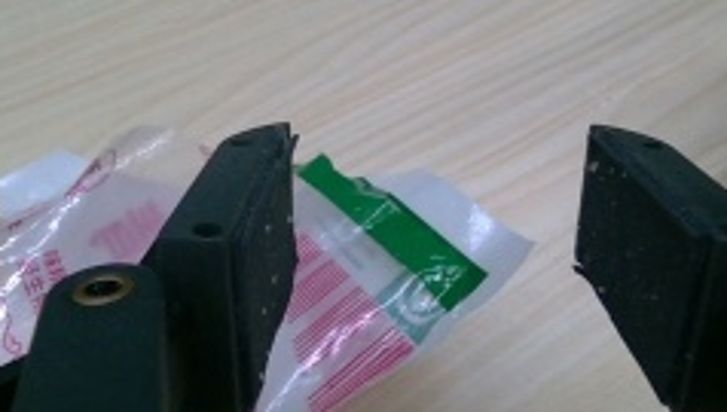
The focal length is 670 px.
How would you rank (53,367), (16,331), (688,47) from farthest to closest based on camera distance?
(688,47), (16,331), (53,367)

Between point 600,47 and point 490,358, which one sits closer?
point 490,358

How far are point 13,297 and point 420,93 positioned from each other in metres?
0.163

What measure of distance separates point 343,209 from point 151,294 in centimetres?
9.9

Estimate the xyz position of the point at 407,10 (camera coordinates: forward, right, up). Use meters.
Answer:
(0.304, 0.021, 0.091)

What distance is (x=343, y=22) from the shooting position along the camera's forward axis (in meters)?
0.303

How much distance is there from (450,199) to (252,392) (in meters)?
0.085

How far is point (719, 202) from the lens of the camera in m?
0.081

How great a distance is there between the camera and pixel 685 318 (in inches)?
3.07

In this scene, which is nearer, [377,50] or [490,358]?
[490,358]

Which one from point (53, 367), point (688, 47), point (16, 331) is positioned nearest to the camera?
point (53, 367)

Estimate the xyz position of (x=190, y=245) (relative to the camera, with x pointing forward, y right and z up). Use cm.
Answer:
(7.6, -1.9, -0.4)

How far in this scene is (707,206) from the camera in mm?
80

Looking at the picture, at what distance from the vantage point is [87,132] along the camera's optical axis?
0.272 metres

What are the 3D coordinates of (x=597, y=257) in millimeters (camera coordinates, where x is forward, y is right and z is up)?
(104, 37, -8)

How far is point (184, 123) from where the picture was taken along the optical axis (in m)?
0.271

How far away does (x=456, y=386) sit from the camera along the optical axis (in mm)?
193

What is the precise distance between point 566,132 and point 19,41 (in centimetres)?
25.4

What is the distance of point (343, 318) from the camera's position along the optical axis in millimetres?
150

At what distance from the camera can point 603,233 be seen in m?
0.100

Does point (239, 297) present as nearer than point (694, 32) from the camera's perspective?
Yes

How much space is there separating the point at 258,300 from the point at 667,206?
0.053 m

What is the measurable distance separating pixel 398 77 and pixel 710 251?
212mm
